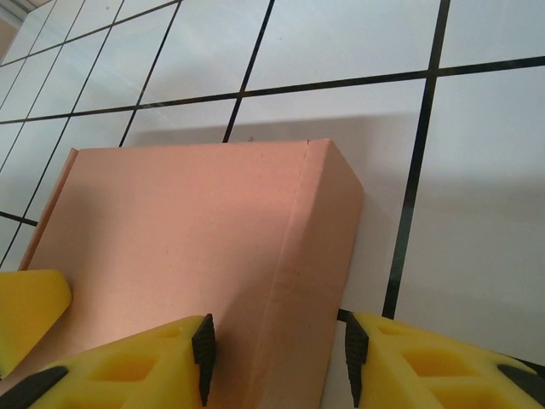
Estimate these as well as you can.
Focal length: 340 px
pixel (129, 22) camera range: 30.5 centimeters
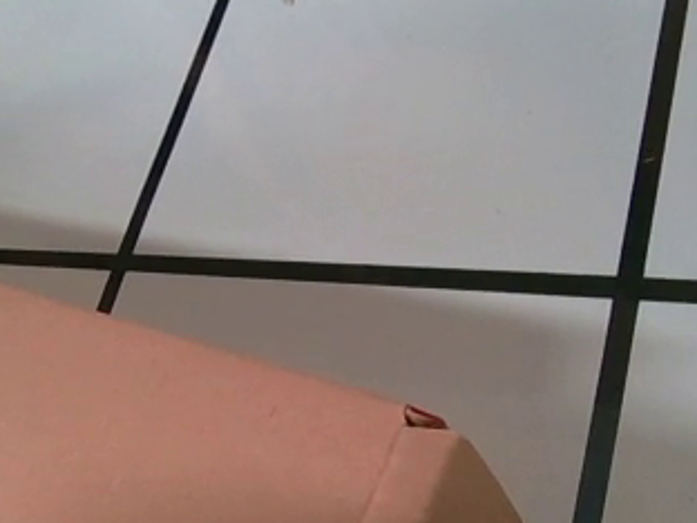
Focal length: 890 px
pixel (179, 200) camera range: 18.4 centimeters
